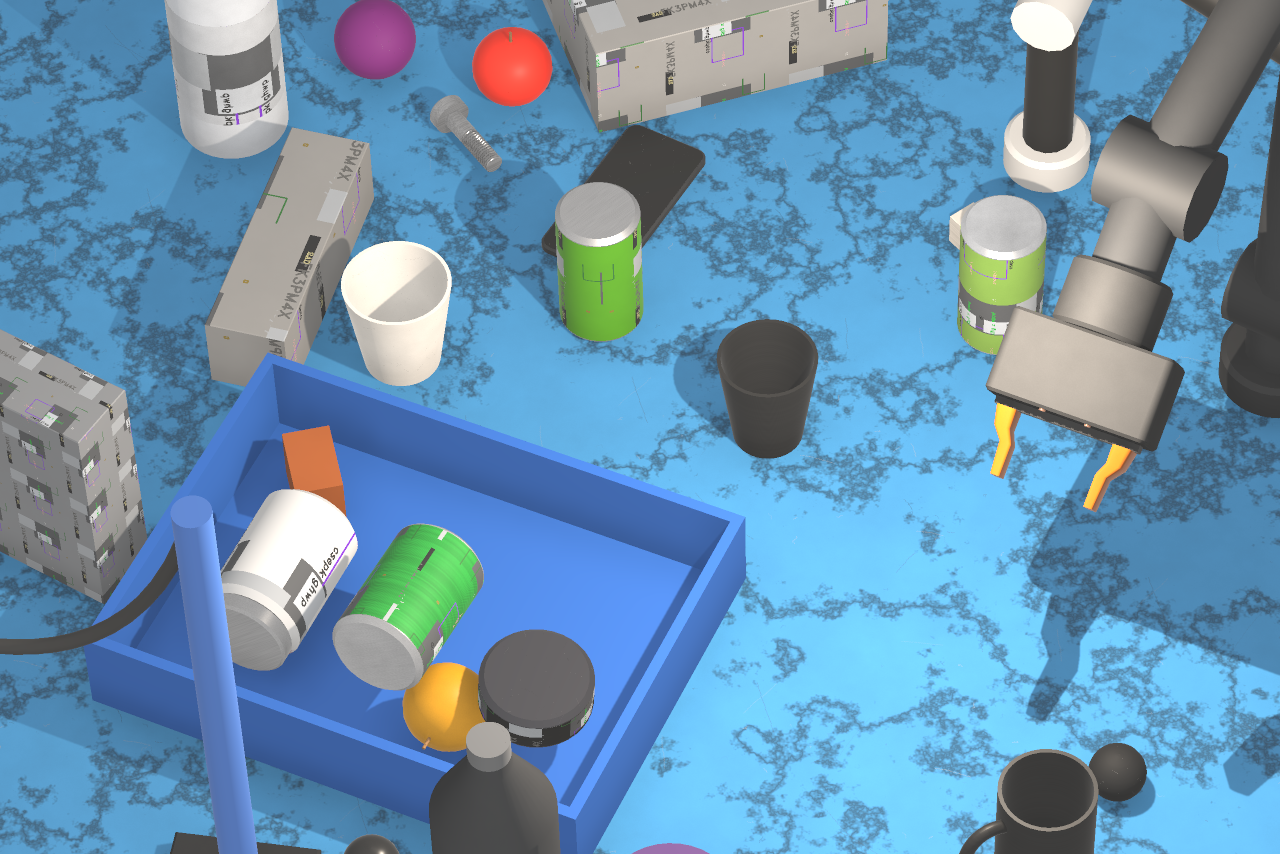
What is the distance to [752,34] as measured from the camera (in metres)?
4.399

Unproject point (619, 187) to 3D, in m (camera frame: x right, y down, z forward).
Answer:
(-0.016, -0.185, 4.231)

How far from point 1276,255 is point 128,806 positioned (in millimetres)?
951

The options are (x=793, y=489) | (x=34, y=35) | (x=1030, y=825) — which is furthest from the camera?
(x=34, y=35)

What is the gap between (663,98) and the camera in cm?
442.3

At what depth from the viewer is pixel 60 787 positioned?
4034 millimetres

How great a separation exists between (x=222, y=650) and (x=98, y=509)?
1.151 feet

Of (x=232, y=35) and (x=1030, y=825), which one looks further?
(x=232, y=35)

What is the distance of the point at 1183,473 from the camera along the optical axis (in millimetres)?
4197

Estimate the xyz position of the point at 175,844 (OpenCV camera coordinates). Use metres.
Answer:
(-0.338, 0.304, 3.982)

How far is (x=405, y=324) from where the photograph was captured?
419.2 centimetres

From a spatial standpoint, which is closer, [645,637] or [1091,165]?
[645,637]

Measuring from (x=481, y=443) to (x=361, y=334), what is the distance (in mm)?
149

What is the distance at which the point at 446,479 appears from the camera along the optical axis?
420.2 centimetres

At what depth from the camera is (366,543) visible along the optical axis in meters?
4.168

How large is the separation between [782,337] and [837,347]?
10.1 centimetres

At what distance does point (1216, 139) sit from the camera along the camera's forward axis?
3820mm
